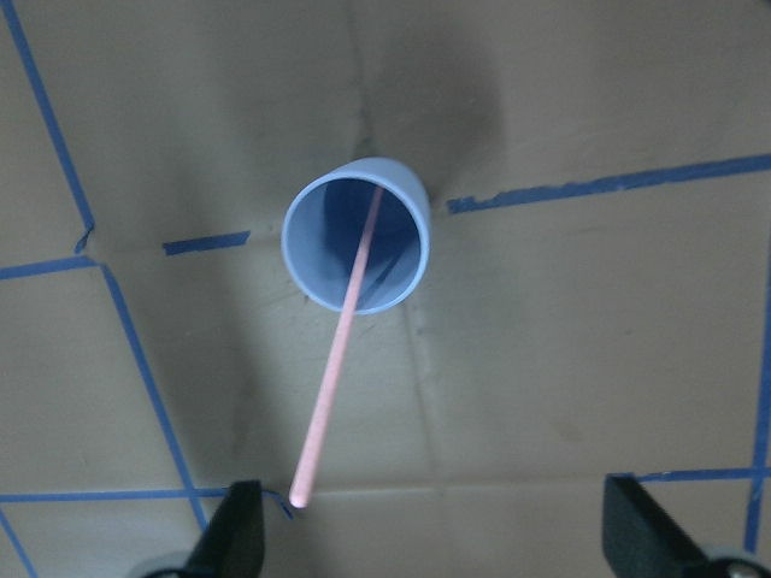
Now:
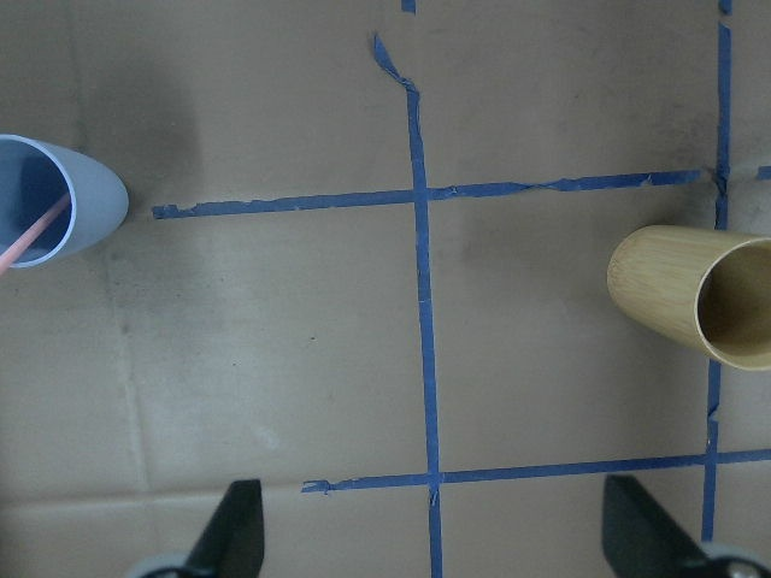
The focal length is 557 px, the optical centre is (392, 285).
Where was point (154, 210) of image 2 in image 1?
[449, 204]
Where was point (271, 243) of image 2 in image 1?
[586, 232]
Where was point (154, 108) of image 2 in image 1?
[449, 85]
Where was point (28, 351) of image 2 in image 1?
[319, 354]
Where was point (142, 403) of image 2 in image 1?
[437, 401]
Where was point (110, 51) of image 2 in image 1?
[394, 19]
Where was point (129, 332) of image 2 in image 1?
[424, 334]
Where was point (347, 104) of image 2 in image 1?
[697, 53]
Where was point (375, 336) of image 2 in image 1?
[705, 329]
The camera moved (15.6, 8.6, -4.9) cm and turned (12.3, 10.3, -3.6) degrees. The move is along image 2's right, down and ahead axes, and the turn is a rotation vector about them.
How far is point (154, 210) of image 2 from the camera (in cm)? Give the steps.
Same point in image 1: (449, 204)
Lens distortion: small
Without the rotation = (449, 204) rotated by (-12.3, -10.3, 3.6) degrees = (349, 325)
Parallax in x = 349 − 154 = 195 px
Pixels from centre = 349 − 392 = -43 px
Depth = (focal length × move right − pixels from centre × move ahead) / parallax = (557 × 15.6 − (-43) × (-4.9)) / 195 = (8689.2 − 210.7) / 195 = 8478.5 / 195 = 43.5 cm
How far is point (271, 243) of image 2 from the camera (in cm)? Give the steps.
Same point in image 1: (586, 232)
Lens distortion: small
Without the rotation = (586, 232) rotated by (-12.3, -10.3, 3.6) degrees = (479, 361)
Parallax in x = 479 − 271 = 208 px
Pixels from centre = 479 − 392 = 87 px
Depth = (focal length × move right − pixels from centre × move ahead) / parallax = (557 × 15.6 − 87 × (-4.9)) / 208 = (8689.2 − (-426.3)) / 208 = 9115.5 / 208 = 43.8 cm
